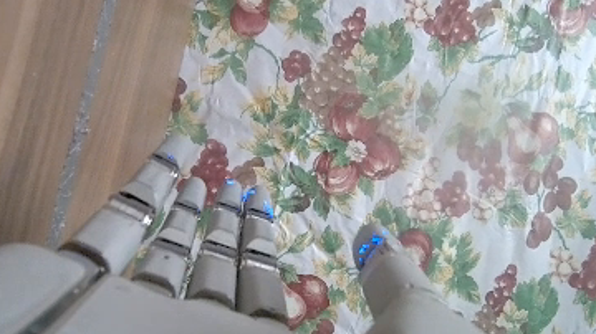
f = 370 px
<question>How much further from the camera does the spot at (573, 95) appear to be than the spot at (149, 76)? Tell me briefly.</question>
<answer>Around 24.6cm deeper.</answer>
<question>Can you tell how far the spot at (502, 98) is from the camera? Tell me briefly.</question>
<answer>60.5cm from the camera.</answer>
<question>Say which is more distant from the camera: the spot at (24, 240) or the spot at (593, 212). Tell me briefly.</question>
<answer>The spot at (593, 212), I'd say.</answer>
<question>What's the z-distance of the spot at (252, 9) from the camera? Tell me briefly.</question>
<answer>Roughly 55.7cm.</answer>
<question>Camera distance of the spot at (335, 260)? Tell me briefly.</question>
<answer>Looks like 53.5cm.</answer>
